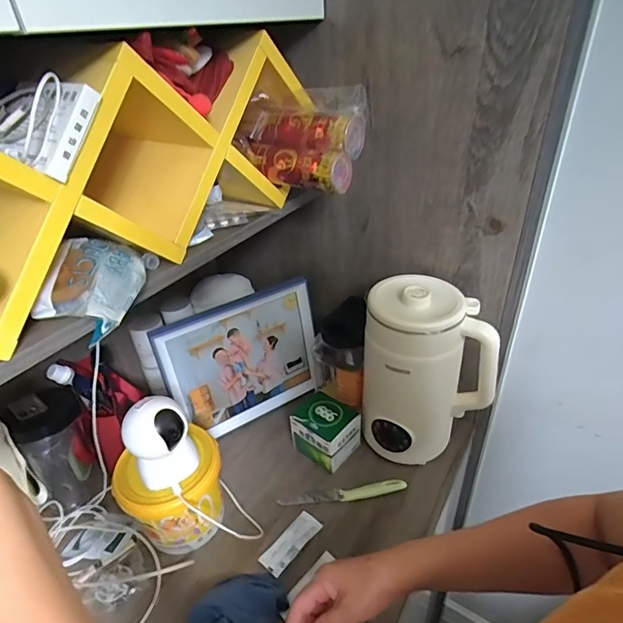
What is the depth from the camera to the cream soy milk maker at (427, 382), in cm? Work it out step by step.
Edge pixels: (423, 274), (423, 465)
Actual span parallel to the image plane ≈ 28.8 cm
Apparent span = 465 - 274 = 191 px
Focal length ≈ 430 px
Distance = focal length · actual span / apparent span = 430 · 28.8 / 191 = 64.8 cm
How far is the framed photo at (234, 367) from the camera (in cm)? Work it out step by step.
Edge pixels: (166, 390), (315, 337)
Actual span parallel to the image plane ≈ 27.4 cm
Apparent span = √((315 - 166)² + (390 - 337)²) = 158 px
Distance = focal length · actual span / apparent span = 430 · 27.4 / 158 = 74.6 cm
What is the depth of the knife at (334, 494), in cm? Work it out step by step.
Edge pixels: (282, 506), (407, 484)
Actual span parallel to the image plane ≈ 19.1 cm
Apparent span = √((407 - 282)² + (506 - 484)²) = 127 px
Distance = focal length · actual span / apparent span = 430 · 19.1 / 127 = 64.7 cm
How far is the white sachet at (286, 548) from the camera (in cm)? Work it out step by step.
Edge pixels: (314, 516), (266, 569)
Actual span parallel to the image plane ≈ 9.8 cm
Apparent span = √((314 - 266)² + (569 - 516)²) = 72 px
Distance = focal length · actual span / apparent span = 430 · 9.8 / 72 = 58.5 cm
